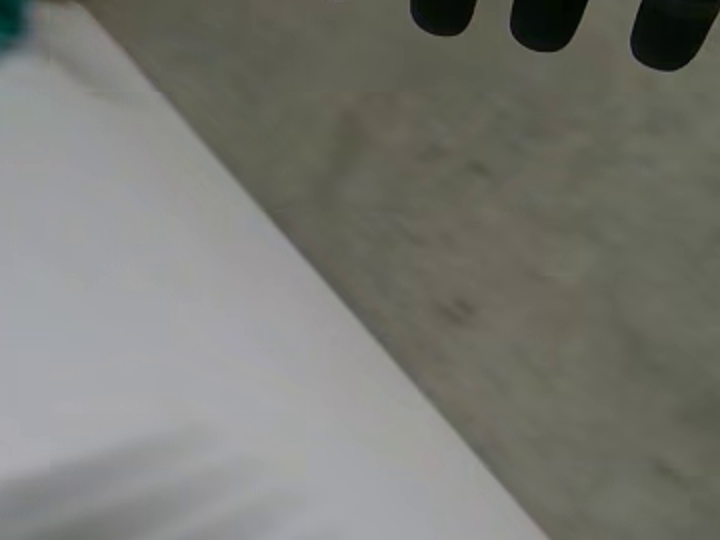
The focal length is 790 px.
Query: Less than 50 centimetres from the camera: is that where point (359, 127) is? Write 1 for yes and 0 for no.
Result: 0
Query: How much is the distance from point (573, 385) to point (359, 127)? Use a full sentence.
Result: Taking depth into account, point (573, 385) and point (359, 127) are 290 millimetres apart.
